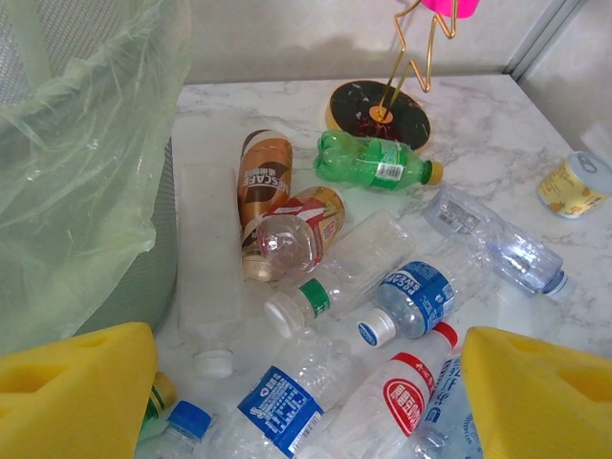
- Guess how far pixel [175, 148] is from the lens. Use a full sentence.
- The distance between the lens and pixel [175, 148] is 458 mm.
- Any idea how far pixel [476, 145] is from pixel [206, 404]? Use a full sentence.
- Pixel [476, 145] and pixel [206, 404] are 517 mm apart.
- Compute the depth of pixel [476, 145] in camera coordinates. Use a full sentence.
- In camera coordinates, pixel [476, 145] has a depth of 577 mm.
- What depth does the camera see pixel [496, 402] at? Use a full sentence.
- From the lens, pixel [496, 402] is about 79 mm away.
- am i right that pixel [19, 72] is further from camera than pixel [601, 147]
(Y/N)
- N.
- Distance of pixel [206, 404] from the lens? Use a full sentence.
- Looking through the camera, pixel [206, 404] is about 317 mm away.
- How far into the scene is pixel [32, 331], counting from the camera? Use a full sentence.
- From the viewpoint of this photo, pixel [32, 331] is 101 mm away.
